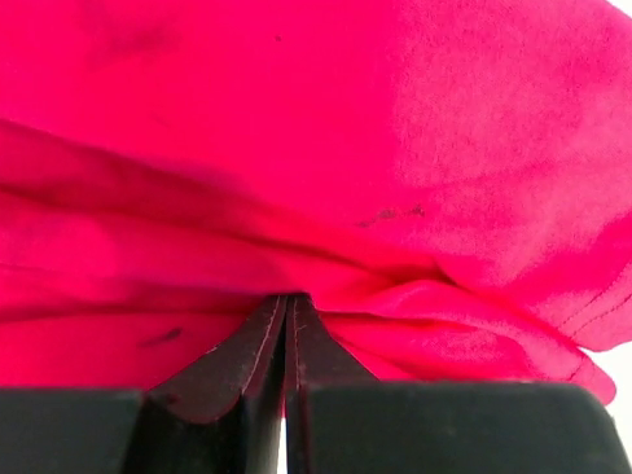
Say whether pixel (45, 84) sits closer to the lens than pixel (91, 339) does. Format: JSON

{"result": true}

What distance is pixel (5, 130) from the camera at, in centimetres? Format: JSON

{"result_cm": 10.7}

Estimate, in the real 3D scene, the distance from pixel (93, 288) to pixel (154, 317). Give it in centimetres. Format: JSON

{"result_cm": 1.7}

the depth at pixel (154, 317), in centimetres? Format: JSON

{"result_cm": 13.1}

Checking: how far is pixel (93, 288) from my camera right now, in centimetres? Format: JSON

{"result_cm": 12.2}

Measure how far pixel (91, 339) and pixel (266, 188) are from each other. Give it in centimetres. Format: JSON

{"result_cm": 5.8}

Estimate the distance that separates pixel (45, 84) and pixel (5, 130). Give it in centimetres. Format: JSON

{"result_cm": 1.6}

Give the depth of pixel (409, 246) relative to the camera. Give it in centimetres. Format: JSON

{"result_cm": 14.0}

